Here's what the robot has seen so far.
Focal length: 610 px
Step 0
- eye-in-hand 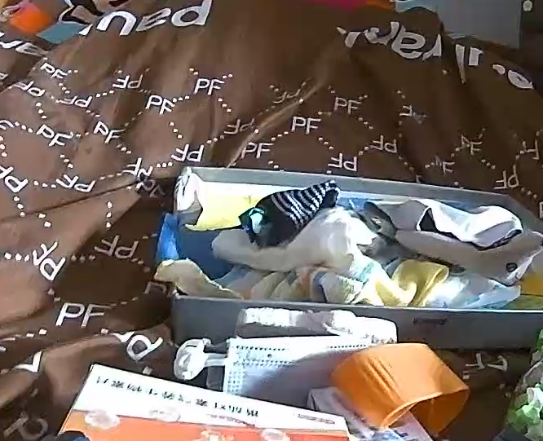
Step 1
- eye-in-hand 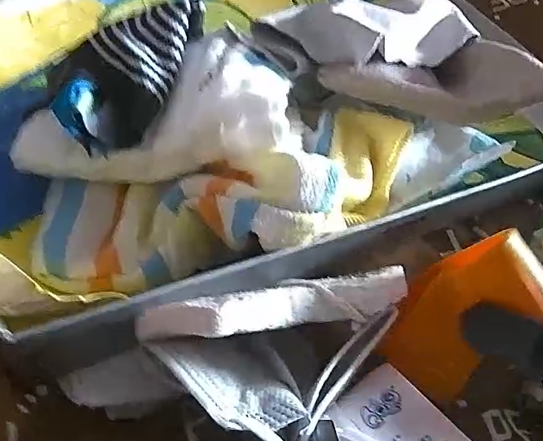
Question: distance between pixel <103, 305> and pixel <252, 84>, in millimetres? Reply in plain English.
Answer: The 3D distance between pixel <103, 305> and pixel <252, 84> comes to 93 millimetres.

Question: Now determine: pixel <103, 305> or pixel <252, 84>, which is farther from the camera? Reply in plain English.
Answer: Out of pixel <103, 305> and pixel <252, 84>, the one further from the camera is pixel <252, 84>.

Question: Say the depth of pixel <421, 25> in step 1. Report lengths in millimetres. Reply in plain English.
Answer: The camera sees pixel <421, 25> in step 1 at a depth of 302 millimetres.

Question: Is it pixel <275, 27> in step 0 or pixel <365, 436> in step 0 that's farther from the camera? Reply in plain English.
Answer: From the camera's viewpoint, the farther of pixel <275, 27> in step 0 and pixel <365, 436> in step 0 is pixel <275, 27> in step 0.

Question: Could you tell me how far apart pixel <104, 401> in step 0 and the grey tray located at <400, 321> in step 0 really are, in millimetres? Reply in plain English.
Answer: Pixel <104, 401> in step 0 and the grey tray located at <400, 321> in step 0 are 206 millimetres apart.

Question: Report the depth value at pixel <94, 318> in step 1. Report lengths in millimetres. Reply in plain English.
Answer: In camera coordinates, pixel <94, 318> in step 1 has a depth of 182 millimetres.

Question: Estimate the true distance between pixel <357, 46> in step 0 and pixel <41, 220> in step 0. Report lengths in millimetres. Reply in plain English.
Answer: The real-world distance between pixel <357, 46> in step 0 and pixel <41, 220> in step 0 is approximately 526 millimetres.

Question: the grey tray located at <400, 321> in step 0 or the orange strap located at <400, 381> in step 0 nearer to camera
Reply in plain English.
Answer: Of the grey tray located at <400, 321> in step 0 and the orange strap located at <400, 381> in step 0, nearest the camera position is the orange strap.

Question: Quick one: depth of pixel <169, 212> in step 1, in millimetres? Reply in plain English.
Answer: From the look of it, pixel <169, 212> in step 1 is 227 millimetres from the camera.

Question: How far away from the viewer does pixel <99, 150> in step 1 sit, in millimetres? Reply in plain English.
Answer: The distance between the camera and pixel <99, 150> in step 1 comes out to 223 millimetres.

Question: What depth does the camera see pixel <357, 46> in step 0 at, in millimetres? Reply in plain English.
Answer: Along the camera's viewing axis, pixel <357, 46> in step 0 is 794 millimetres out.

